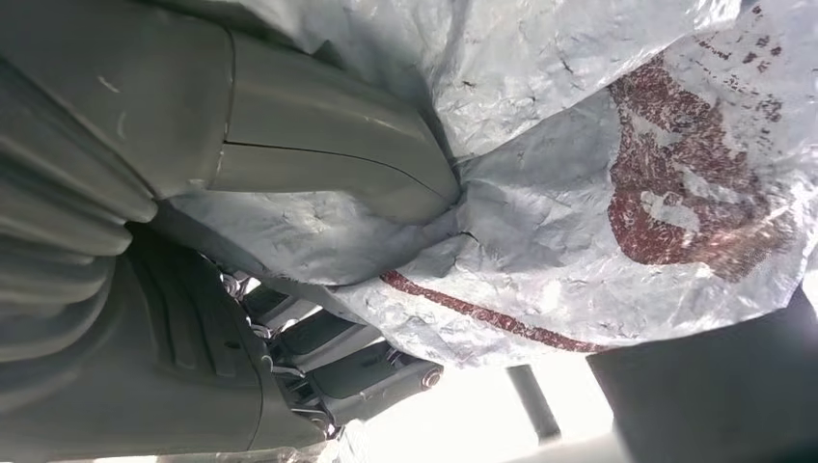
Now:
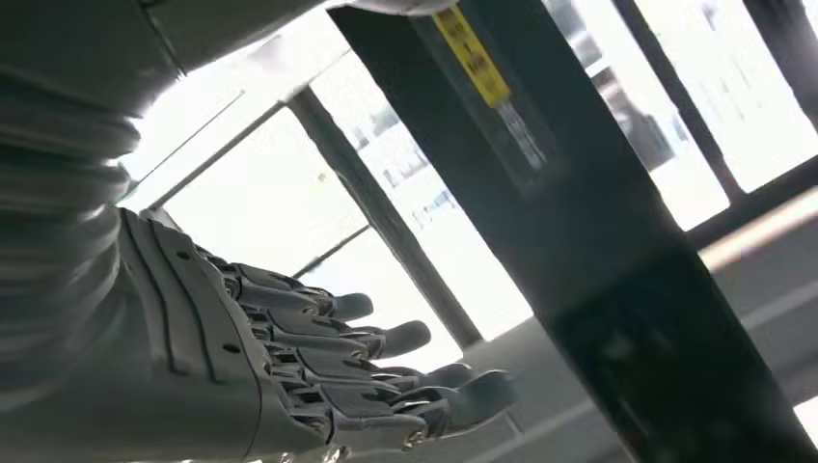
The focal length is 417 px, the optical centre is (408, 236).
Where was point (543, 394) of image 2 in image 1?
out of view
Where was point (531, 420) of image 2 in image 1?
out of view
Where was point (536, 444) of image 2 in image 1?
out of view
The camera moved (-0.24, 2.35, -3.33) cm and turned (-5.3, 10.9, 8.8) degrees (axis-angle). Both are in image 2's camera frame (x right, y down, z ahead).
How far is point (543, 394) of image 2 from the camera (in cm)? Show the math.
Same point in image 1: out of view, so can't triangulate
Estimated depth: about 260.8 cm
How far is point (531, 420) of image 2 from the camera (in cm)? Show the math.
Same point in image 1: out of view, so can't triangulate
Estimated depth: about 264.2 cm
